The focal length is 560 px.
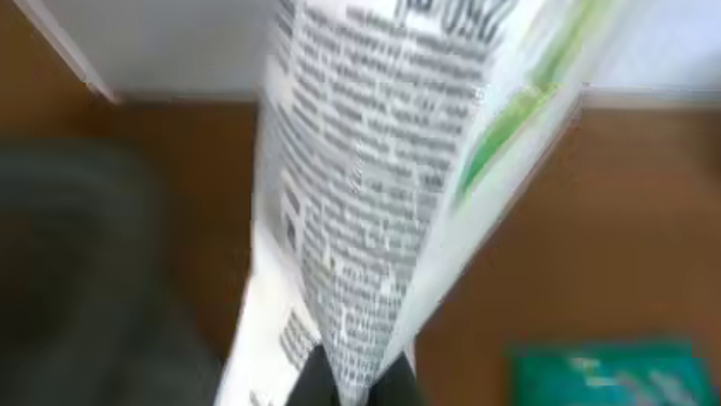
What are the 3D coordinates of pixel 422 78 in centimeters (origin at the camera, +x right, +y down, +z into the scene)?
(0.9, -1.7, 7.6)

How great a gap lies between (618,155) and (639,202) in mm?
59

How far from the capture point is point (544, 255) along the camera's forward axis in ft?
1.704

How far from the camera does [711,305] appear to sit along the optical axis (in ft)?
1.531

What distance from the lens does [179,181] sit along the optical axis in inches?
25.79

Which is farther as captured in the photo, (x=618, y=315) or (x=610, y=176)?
(x=610, y=176)

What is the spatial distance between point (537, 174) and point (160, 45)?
0.460m

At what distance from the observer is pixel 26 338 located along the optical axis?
49.2 cm

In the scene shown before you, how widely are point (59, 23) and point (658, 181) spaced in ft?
2.284

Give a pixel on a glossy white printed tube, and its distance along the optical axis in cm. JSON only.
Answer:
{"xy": [396, 121], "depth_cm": 7.9}

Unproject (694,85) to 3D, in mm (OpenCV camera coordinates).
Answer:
(344, -121, 564)

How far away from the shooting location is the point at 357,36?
81 mm

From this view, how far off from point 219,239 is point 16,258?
218mm

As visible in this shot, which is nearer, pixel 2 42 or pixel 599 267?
pixel 599 267

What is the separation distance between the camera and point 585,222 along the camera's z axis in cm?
53.2

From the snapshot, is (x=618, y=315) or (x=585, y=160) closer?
(x=618, y=315)

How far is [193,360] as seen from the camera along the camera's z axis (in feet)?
1.631

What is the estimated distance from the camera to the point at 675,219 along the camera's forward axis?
20.34 inches
